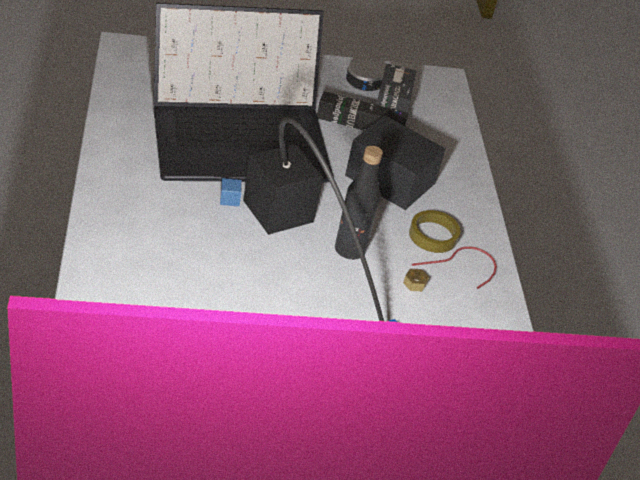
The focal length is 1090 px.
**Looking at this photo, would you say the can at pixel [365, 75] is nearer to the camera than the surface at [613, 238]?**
yes

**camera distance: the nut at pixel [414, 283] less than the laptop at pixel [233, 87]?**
yes

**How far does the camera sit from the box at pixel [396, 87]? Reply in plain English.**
The box at pixel [396, 87] has a depth from the camera of 2.29 metres.

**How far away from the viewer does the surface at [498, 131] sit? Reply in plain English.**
The camera is separated from the surface at [498, 131] by 3.56 metres.

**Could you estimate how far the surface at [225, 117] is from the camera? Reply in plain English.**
The picture puts the surface at [225, 117] at a depth of 2.23 metres.

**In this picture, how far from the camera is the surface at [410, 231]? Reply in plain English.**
From the lens, the surface at [410, 231] is about 2.06 metres away.

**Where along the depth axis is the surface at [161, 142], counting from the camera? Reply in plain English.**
The surface at [161, 142] sits 2.14 metres from the camera.

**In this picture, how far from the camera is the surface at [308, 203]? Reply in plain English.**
The distance from the camera to the surface at [308, 203] comes out to 2.00 metres.

